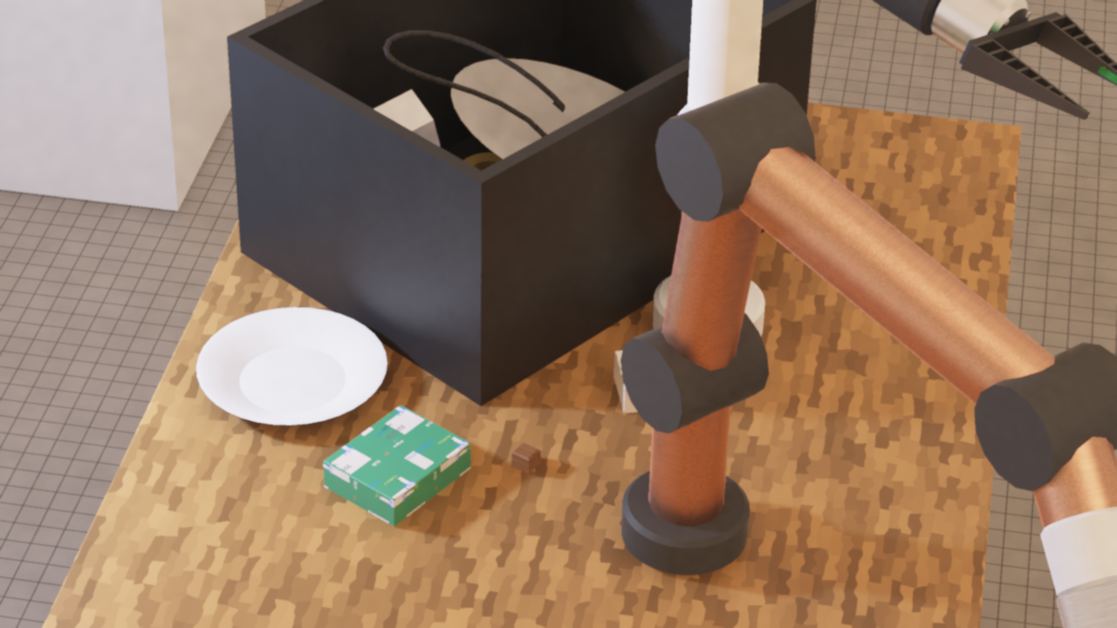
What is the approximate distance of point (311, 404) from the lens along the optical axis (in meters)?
2.220

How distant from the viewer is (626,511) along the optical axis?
207.8cm

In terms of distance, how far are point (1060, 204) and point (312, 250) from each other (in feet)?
5.487

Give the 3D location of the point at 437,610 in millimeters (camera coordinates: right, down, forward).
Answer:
(-90, 220, 2035)

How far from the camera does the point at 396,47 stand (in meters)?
2.406

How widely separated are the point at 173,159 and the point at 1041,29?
69.70 inches

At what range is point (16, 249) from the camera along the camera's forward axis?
3.593m

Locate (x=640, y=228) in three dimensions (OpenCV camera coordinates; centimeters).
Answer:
(6.8, -7.1, 228.5)

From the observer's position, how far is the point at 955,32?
2044mm

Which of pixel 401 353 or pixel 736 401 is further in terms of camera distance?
pixel 401 353

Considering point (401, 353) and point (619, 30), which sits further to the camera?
point (619, 30)

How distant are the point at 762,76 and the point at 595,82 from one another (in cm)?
23.7

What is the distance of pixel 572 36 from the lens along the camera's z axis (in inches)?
100.84

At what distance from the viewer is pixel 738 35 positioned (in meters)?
2.112

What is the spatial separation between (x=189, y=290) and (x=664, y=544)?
1.592 m

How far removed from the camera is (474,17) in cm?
246.7

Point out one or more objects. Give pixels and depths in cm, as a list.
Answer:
- plate (291, 365): 226.0 cm

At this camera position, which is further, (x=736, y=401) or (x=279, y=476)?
(x=279, y=476)
